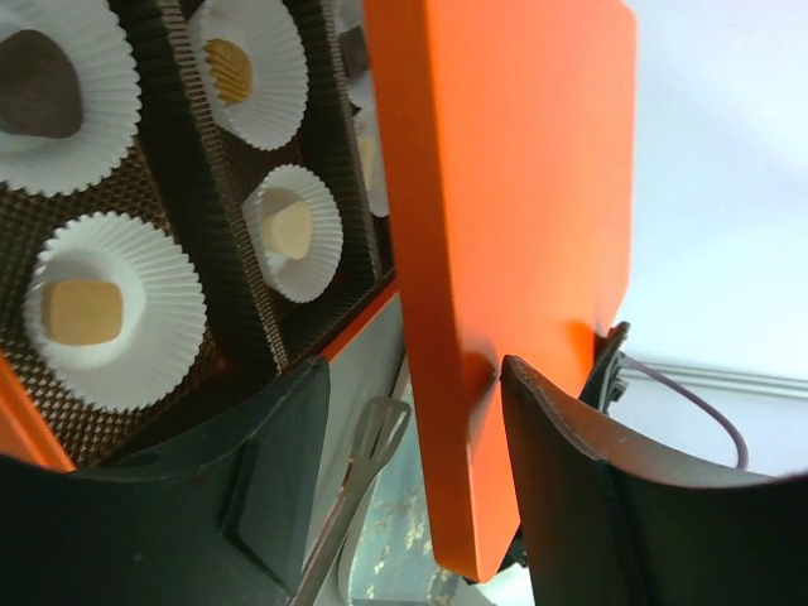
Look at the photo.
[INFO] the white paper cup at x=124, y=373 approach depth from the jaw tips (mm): 24
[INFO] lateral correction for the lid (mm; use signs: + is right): 25
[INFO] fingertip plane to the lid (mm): 49
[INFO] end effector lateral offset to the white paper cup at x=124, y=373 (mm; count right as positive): -118
